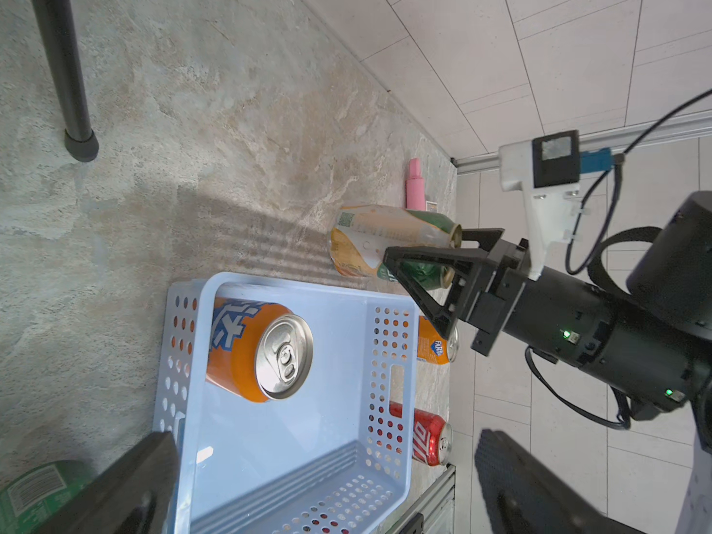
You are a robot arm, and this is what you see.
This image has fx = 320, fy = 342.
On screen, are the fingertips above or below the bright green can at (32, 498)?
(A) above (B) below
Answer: A
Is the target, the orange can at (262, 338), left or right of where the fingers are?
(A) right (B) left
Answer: B
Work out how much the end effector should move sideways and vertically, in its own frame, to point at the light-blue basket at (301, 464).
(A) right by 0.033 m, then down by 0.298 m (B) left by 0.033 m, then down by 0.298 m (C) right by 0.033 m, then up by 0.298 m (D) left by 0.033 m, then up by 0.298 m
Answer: B
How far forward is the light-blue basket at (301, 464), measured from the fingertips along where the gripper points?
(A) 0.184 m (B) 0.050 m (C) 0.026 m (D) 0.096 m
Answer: A
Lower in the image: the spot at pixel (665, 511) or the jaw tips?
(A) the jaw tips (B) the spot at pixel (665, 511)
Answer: B
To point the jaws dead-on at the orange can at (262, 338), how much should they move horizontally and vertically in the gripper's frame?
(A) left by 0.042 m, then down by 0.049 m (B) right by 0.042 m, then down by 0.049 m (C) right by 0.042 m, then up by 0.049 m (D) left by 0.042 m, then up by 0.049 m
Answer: A
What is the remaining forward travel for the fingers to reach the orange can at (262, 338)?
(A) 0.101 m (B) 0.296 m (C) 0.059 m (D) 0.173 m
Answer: A
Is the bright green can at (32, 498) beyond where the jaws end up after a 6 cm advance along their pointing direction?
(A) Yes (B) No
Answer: B
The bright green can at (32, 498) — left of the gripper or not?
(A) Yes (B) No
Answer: A
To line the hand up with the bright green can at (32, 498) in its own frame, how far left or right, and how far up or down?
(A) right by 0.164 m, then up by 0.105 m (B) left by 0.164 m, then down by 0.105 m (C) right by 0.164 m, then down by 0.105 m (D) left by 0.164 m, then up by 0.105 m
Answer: B
